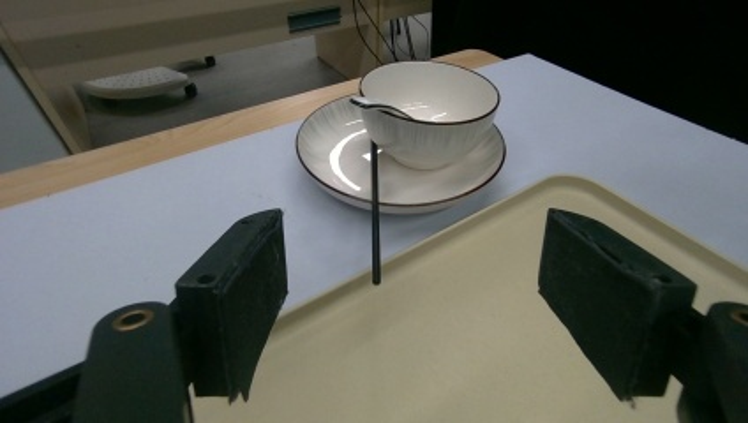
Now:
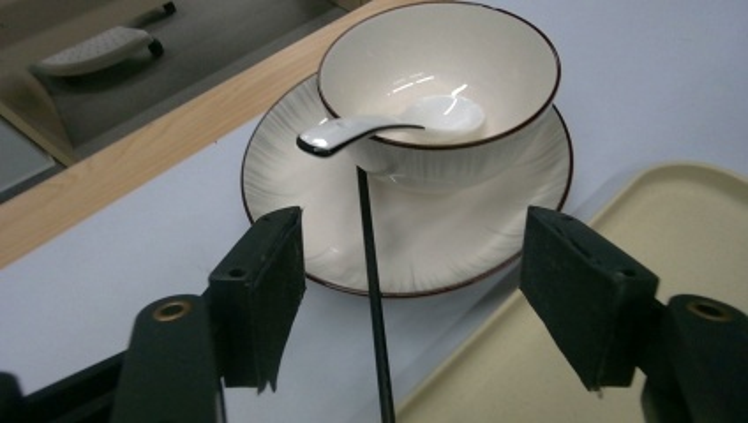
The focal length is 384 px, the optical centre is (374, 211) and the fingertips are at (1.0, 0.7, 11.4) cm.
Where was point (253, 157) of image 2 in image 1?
[304, 134]
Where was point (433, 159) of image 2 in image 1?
[420, 130]
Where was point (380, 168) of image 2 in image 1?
[388, 141]
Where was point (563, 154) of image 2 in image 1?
[500, 155]
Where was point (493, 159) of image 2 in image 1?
[455, 139]
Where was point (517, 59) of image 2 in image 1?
[478, 95]
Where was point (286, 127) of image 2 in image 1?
[326, 122]
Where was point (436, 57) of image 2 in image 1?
[430, 94]
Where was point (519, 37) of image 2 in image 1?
[478, 84]
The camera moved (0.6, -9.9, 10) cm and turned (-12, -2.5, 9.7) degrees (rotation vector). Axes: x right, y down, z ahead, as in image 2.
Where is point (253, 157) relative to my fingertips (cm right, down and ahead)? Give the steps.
In image 1: (304, 134)
Lens distortion: small
Without the rotation = (304, 134) rotated by (12, 2.5, -9.7) degrees = (298, 59)
Disparity in y = 59 - 157 = -98 px
Pixels from centre = 59 - 211 = -152 px
Depth = (focal length * move down - pixels from centre * move ahead) / disparity = (384 * (-9.9) - (-152) * 10) / (-98) = (-3801.6 - (-1520)) / (-98) = -2281.6 / (-98) = 23.3 cm
Right of the camera = (x - centre x) * depth / focal length = (253 - 374) * 23.3 / 384 = -7.3 cm
Down from the camera = (y - centre y) * depth / focal length = (157 - 211) * 23.3 / 384 = -3.3 cm
Offset = (right, down, depth) - fingertips = (-7.3, -3.3, 23.3) - (1.0, 0.7, 11.4) = (-8.3, -4.0, 11.9) cm
Would closing now pinch that exact spot? no
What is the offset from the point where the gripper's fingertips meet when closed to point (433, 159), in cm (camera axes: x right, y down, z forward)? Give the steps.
In image 1: (420, 130)
Lens distortion: small
Without the rotation = (420, 130) rotated by (12, 2.5, -9.7) degrees = (418, 32)
Disparity in y = 32 - 159 = -127 px
Pixels from centre = 32 - 211 = -179 px
Depth = (focal length * move down - pixels from centre * move ahead) / disparity = (384 * (-9.9) - (-179) * 10) / (-127) = (-3801.6 - (-1790)) / (-127) = -2011.6 / (-127) = 15.8 cm
Right of the camera = (x - centre x) * depth / focal length = (433 - 374) * 15.8 / 384 = 2.4 cm
Down from the camera = (y - centre y) * depth / focal length = (159 - 211) * 15.8 / 384 = -2.1 cm
Offset = (right, down, depth) - fingertips = (2.4, -2.1, 15.8) - (1.0, 0.7, 11.4) = (1.4, -2.8, 4.4) cm
Would closing now pinch that exact spot? no
